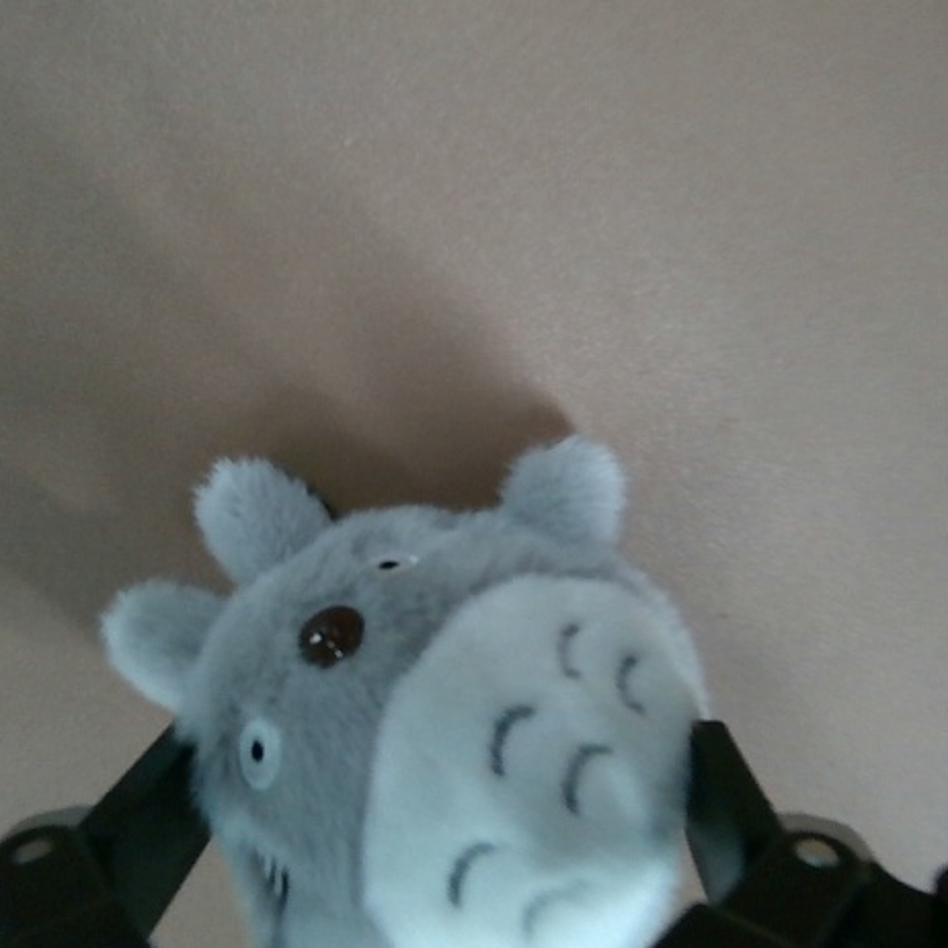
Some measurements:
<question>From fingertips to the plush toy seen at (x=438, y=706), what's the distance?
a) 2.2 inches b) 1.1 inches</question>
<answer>a)</answer>
